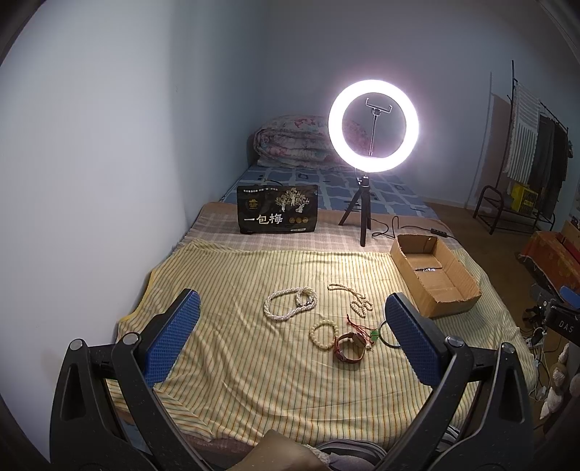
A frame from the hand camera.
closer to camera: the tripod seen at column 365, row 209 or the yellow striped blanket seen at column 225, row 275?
Looks like the yellow striped blanket.
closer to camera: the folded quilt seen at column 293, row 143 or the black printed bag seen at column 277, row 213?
Looks like the black printed bag.
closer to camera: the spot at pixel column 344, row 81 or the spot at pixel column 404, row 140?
Looks like the spot at pixel column 404, row 140.
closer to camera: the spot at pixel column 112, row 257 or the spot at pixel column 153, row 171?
Looks like the spot at pixel column 112, row 257.
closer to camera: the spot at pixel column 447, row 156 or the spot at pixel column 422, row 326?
Looks like the spot at pixel column 422, row 326.
